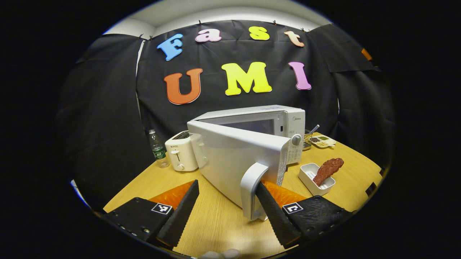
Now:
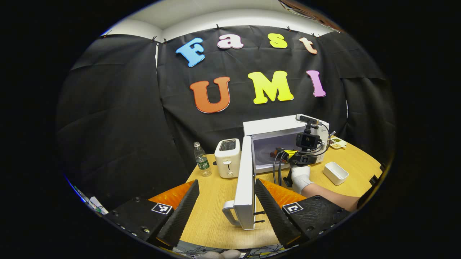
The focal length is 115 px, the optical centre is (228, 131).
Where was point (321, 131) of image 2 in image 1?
[292, 119]
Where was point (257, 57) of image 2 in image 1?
[234, 49]
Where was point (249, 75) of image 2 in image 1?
[223, 66]
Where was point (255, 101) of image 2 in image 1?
[227, 92]
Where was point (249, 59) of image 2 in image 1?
[225, 51]
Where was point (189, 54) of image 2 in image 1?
[169, 48]
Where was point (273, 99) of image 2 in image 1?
[247, 90]
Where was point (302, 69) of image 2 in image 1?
[284, 60]
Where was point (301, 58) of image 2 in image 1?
[284, 50]
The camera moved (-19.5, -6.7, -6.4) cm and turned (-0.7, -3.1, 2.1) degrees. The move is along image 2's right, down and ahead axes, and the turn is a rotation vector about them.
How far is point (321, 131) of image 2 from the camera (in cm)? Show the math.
In image 1: (292, 119)
Lens distortion: too large to triangulate
Depth ≈ 42.1 cm
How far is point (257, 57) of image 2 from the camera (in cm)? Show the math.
In image 1: (234, 49)
Lens distortion: too large to triangulate
Depth ≈ 79.7 cm
